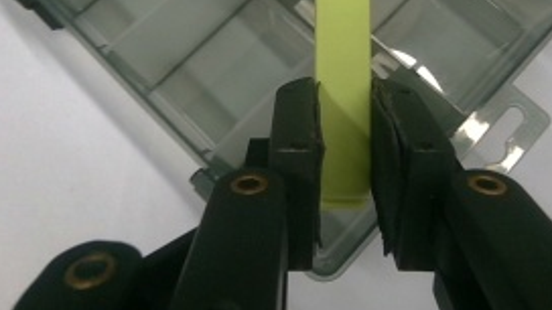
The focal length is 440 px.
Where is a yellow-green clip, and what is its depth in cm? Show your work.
Position in the image: (343, 65)
Edges: (315, 76), (370, 76)
Span in pixels = 370 - 315 = 55 px
True span ≈ 1.3 cm
Depth = focal length * true span / span in pixels = 440 * 1.3 / 55 = 10.4 cm
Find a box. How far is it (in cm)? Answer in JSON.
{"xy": [214, 15], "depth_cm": 17.3}
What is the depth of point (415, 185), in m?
0.075
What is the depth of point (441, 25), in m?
0.182
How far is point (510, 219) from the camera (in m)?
0.062
